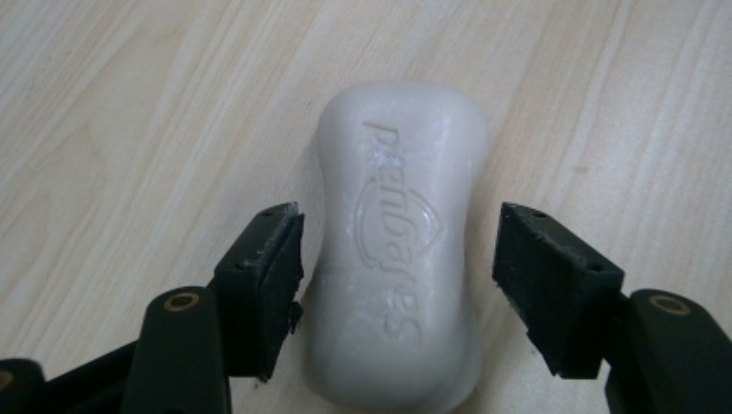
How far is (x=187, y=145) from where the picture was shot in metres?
0.142

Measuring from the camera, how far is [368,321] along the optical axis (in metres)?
0.091

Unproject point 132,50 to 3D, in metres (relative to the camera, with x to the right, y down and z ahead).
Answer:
(-0.097, -0.065, 0.153)

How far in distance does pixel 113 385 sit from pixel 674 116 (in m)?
0.169

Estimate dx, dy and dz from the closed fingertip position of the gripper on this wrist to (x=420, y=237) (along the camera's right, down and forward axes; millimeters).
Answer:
(4, 0, -18)

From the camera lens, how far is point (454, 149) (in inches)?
4.08

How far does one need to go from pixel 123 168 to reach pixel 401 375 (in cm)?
12.7

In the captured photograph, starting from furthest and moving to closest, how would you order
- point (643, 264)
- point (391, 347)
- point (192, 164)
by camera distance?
point (192, 164) > point (643, 264) > point (391, 347)

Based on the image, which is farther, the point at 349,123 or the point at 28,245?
the point at 28,245

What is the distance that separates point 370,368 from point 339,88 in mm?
97

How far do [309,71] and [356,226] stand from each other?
0.247ft

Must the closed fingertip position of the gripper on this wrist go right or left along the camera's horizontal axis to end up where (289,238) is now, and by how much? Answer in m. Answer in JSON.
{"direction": "left", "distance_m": 0.027}

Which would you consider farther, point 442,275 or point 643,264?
point 643,264

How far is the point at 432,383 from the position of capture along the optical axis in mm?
90

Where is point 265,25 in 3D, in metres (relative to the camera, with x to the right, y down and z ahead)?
(-0.040, -0.073, 0.149)

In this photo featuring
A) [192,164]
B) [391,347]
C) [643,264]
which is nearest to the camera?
[391,347]

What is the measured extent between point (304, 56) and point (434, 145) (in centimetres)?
7.3

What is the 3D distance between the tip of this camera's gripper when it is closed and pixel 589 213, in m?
0.064

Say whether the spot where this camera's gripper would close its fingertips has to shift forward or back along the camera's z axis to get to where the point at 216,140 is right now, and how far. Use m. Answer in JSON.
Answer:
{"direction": "forward", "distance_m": 0.027}

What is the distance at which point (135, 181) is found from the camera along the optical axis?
0.141 metres

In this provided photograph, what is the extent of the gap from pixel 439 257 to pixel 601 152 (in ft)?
0.243

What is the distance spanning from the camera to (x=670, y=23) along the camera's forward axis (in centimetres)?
13.2

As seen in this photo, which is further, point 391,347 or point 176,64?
point 176,64

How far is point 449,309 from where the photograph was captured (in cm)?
9.3

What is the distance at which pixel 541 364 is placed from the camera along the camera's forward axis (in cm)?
11.3

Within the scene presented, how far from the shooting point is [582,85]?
130 mm

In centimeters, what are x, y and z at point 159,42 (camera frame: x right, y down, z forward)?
(-8.5, -6.8, 15.3)
